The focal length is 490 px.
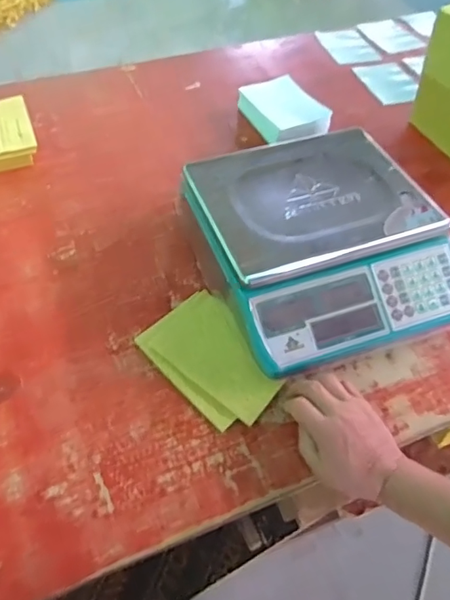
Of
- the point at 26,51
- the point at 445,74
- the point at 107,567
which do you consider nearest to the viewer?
the point at 107,567

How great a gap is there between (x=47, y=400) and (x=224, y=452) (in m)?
0.21

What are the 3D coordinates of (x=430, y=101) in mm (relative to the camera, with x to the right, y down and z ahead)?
(366, -355, 872)

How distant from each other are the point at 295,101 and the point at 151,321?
508 mm

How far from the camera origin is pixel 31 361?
1.955 feet

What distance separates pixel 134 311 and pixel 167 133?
1.243 feet

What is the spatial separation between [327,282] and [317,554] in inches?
37.67

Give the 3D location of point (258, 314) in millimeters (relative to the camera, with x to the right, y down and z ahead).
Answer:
(39, 15, 579)

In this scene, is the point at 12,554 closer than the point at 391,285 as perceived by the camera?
Yes

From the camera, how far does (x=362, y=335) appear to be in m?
0.61

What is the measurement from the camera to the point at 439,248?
643 mm

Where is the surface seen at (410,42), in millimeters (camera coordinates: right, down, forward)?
(412, -575, 1077)

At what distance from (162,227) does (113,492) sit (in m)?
0.37

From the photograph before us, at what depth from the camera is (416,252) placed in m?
0.64

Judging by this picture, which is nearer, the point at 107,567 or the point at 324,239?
the point at 107,567

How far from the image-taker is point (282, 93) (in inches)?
34.92

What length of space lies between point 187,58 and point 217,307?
0.68 meters

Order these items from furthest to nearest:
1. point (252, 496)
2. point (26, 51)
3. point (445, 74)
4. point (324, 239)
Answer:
point (26, 51) > point (445, 74) > point (324, 239) > point (252, 496)

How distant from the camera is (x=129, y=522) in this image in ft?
1.67

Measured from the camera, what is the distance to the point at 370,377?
2.044 ft

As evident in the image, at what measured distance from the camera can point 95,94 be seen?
0.92 meters

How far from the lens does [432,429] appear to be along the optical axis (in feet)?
1.95

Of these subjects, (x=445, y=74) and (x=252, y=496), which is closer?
(x=252, y=496)
